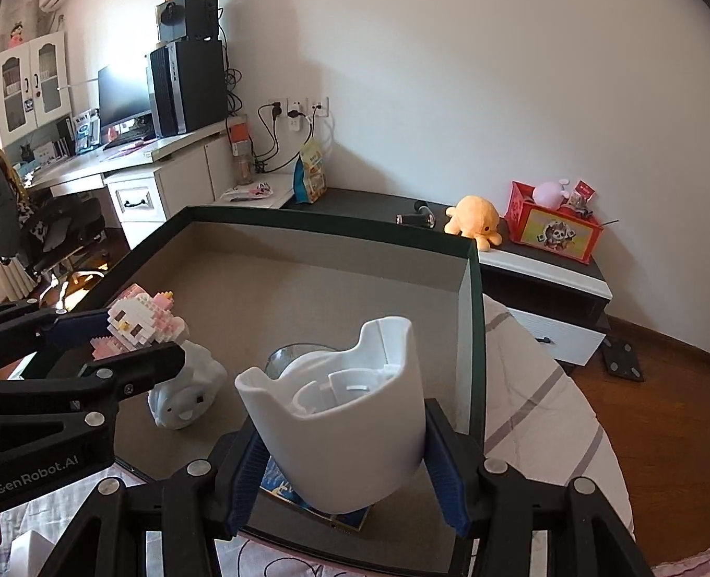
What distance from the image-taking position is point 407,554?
0.116m

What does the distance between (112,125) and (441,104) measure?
5.037 feet

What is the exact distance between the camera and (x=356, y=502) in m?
0.087

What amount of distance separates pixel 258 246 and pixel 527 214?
947mm

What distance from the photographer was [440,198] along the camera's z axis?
3.994 ft

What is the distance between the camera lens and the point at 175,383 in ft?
0.487

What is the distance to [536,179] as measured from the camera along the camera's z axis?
104.8cm

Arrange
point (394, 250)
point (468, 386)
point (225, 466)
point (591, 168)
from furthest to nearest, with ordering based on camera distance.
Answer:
1. point (591, 168)
2. point (394, 250)
3. point (468, 386)
4. point (225, 466)

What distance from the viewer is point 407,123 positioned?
1.076 meters

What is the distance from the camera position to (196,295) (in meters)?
0.263

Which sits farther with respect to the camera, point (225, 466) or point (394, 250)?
point (394, 250)

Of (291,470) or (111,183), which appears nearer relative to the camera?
(291,470)

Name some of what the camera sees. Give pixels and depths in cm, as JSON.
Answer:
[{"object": "striped bedspread", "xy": [549, 427], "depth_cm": 17.2}, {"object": "small white figurine", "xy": [189, 391], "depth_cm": 15.7}]

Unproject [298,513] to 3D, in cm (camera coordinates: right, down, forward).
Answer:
(-2.8, 11.3, 13.2)

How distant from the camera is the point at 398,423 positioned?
3.28 inches

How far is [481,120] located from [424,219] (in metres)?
0.458

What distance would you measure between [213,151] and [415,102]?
76.4cm

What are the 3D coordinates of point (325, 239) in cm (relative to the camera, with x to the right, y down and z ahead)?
(-2.6, -4.3, 28.1)
